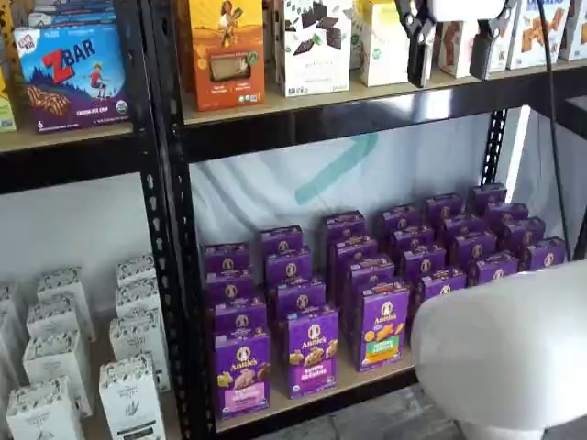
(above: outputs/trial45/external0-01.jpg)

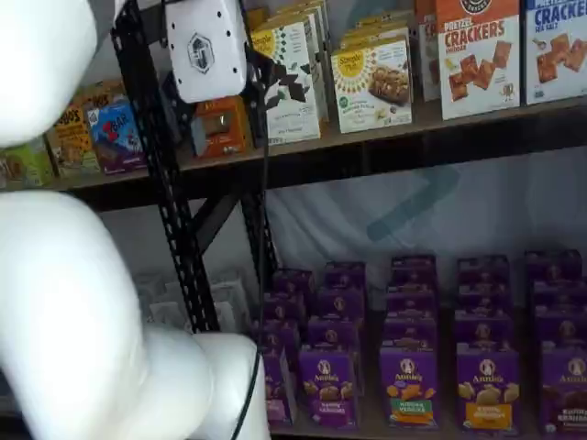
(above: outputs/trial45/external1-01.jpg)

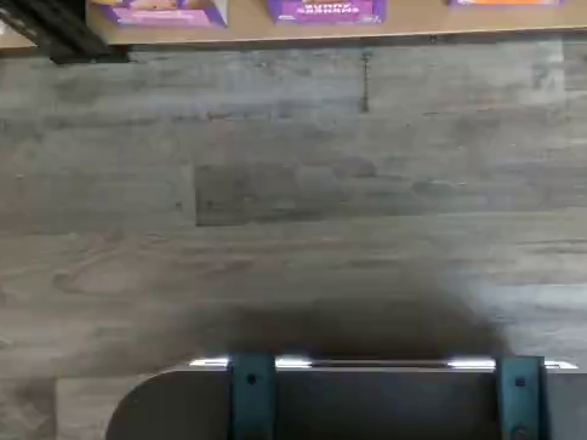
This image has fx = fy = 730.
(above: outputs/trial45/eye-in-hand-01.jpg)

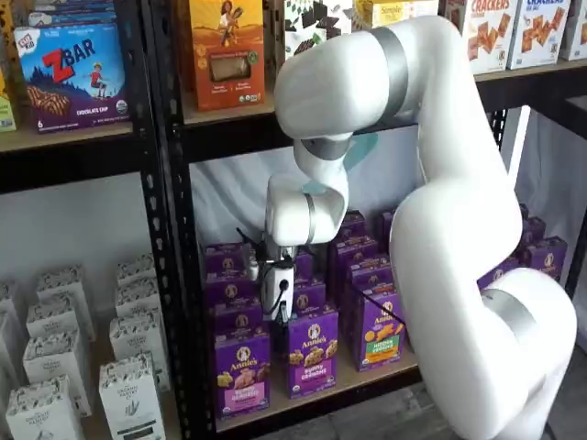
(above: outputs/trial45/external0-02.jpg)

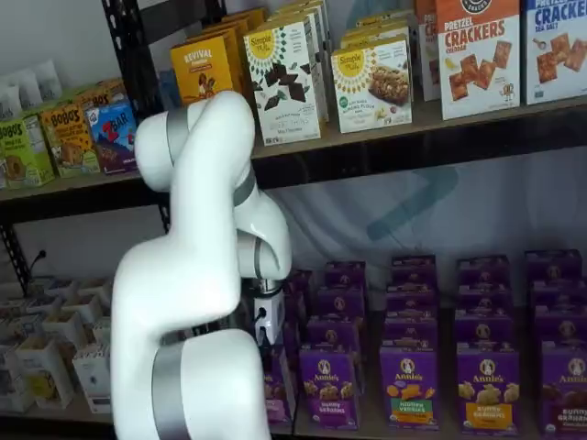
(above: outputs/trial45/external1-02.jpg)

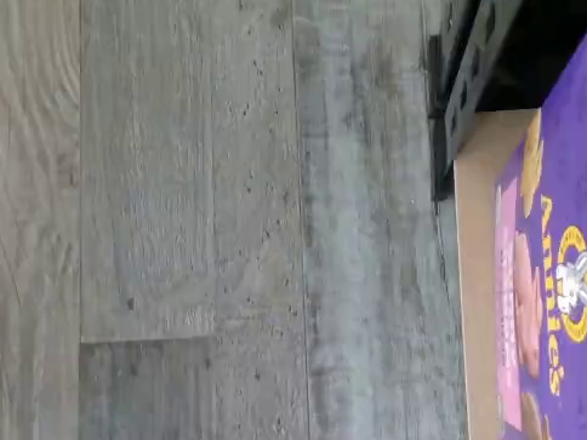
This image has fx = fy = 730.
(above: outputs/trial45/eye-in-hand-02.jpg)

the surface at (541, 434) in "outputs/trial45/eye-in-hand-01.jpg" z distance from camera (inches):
24
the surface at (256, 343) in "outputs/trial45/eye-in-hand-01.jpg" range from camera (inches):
39
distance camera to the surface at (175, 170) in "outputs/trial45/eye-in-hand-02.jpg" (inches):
19
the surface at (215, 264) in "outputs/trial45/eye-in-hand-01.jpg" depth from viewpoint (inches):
39
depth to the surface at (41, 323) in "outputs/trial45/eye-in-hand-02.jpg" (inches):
18
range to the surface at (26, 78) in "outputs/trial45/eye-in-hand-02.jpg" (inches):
20
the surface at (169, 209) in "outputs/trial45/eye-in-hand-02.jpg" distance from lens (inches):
19
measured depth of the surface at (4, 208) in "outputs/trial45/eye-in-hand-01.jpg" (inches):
40
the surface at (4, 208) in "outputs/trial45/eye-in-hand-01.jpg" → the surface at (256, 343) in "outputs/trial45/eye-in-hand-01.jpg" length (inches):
15
